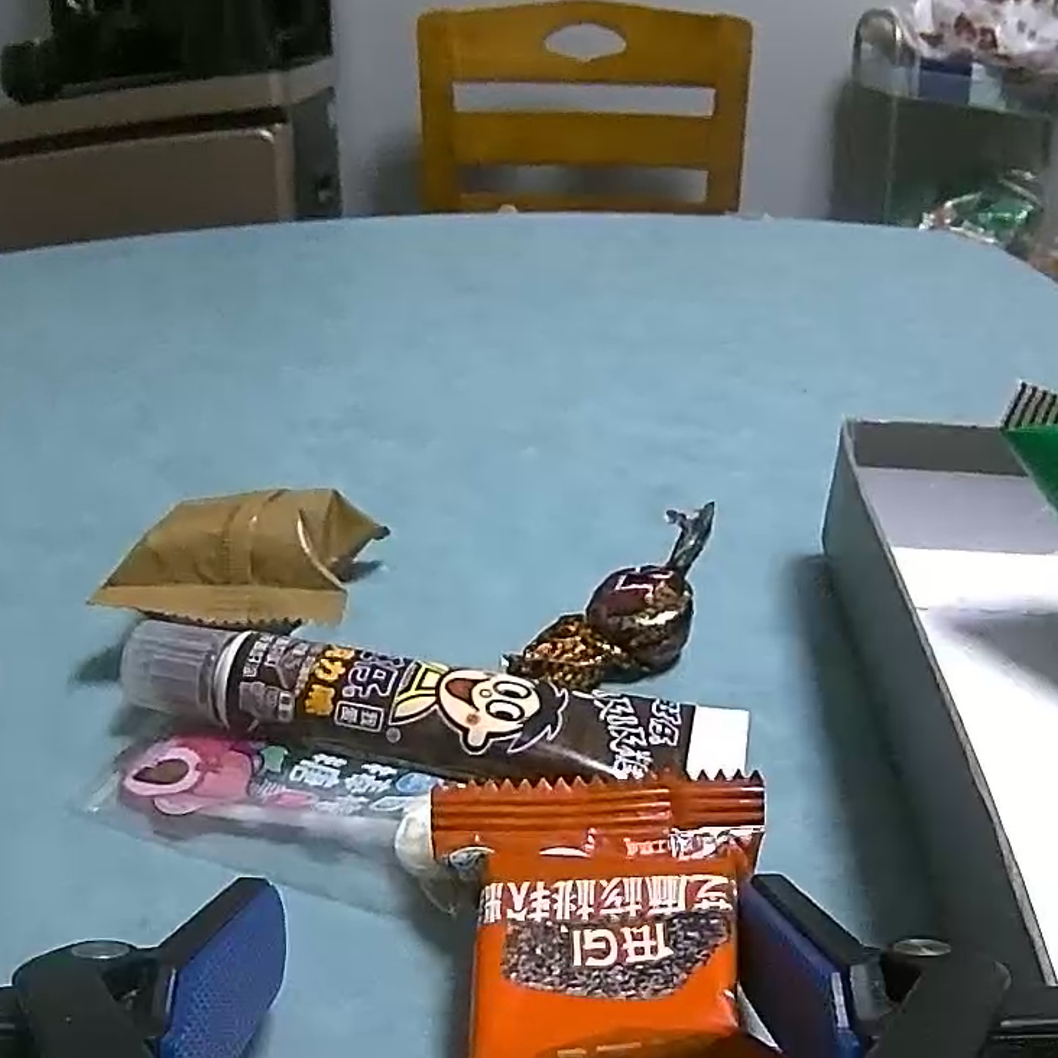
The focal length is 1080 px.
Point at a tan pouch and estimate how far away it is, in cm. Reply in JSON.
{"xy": [237, 552], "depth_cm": 24.7}
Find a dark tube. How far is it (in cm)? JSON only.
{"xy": [418, 704], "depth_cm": 21.4}
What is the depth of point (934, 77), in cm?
115.2
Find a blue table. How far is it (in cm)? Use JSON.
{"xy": [346, 343], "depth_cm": 45.8}
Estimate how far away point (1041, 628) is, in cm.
25.3
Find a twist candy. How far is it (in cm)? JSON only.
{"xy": [635, 610], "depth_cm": 24.5}
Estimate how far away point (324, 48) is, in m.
1.317
